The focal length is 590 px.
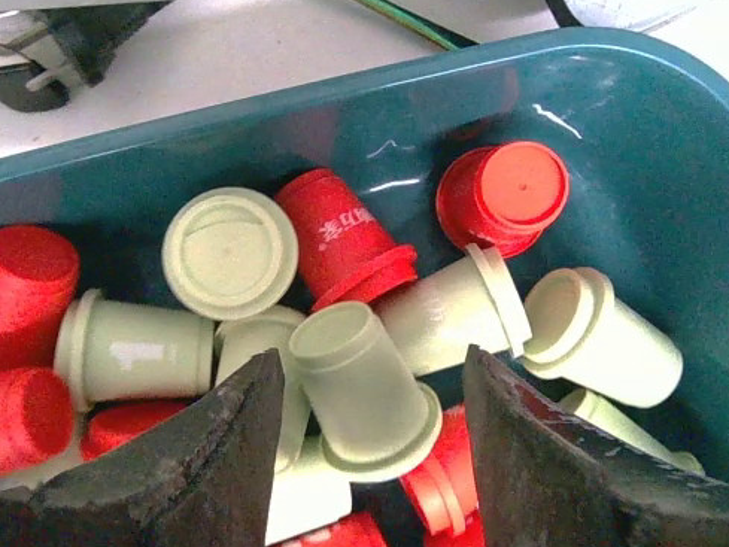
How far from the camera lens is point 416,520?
0.18m

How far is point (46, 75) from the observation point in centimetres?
18.0

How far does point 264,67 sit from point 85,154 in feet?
0.29

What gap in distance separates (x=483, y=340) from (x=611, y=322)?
0.04 meters

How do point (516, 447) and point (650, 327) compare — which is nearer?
point (516, 447)

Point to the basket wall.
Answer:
(690, 175)

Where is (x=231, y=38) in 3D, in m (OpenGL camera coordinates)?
(-0.045, 0.081, -0.198)

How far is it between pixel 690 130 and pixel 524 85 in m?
0.04

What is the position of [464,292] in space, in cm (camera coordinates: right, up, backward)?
(2.8, -0.5, -16.5)

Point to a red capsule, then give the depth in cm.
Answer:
[342, 234], 16.4 cm

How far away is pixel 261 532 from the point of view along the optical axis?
0.369 feet

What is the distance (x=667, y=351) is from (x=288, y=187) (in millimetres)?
120

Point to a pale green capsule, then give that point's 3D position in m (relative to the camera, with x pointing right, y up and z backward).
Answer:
(363, 415), at (-0.001, -0.036, -0.150)

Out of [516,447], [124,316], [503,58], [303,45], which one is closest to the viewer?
[516,447]

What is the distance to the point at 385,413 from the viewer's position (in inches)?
5.96

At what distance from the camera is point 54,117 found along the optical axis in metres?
0.19

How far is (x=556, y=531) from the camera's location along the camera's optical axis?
81 mm

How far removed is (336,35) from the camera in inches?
7.90

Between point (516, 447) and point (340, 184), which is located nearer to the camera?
point (516, 447)

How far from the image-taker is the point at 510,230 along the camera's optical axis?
0.523 feet
